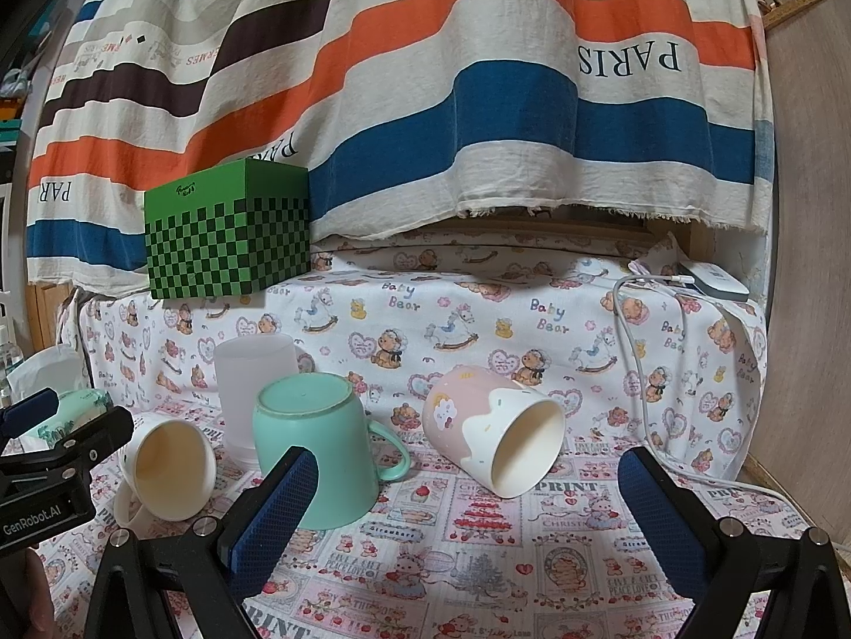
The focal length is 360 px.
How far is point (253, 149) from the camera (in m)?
0.359
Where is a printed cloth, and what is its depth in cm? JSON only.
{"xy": [431, 85], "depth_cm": 26.0}
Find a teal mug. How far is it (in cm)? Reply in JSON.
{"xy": [314, 411], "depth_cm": 20.5}
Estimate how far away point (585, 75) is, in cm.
27.3
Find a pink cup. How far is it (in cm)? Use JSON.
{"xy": [499, 429], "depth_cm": 23.1}
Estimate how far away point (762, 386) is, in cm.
27.6
